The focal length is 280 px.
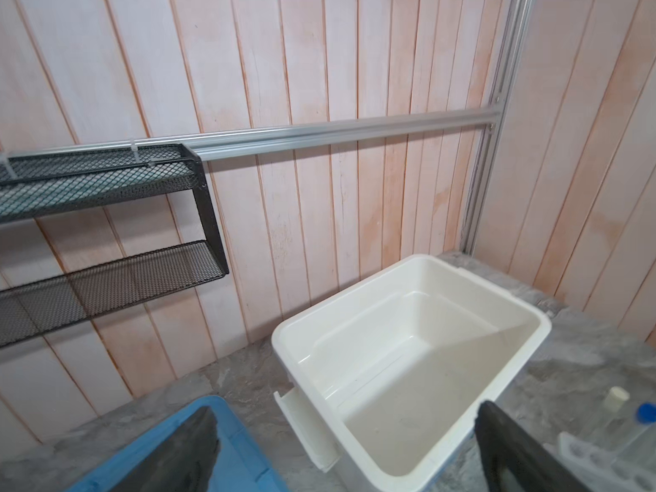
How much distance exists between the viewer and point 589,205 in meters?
0.62

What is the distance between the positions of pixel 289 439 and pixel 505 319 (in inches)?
14.55

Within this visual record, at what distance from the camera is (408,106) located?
1.994 ft

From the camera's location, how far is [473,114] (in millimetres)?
654

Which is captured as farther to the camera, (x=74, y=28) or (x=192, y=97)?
(x=192, y=97)

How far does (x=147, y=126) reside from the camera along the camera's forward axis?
1.292 feet

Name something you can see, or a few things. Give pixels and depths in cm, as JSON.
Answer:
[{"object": "bin", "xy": [425, 261], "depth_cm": 51.4}]

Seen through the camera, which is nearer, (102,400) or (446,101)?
(102,400)

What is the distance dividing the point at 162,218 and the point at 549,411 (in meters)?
0.67

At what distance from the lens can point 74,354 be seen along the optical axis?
43.5 centimetres

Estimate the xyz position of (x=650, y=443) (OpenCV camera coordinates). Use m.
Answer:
(0.483, 0.275, 0.383)

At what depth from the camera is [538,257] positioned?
2.410 feet

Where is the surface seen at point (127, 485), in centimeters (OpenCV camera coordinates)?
(-4.5, 5.0, 6.5)

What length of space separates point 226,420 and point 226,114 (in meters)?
0.44

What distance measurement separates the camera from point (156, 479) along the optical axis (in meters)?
0.07

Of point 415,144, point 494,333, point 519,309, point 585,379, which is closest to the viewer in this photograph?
point 519,309

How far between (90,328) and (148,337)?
76 mm

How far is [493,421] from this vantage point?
7.8cm
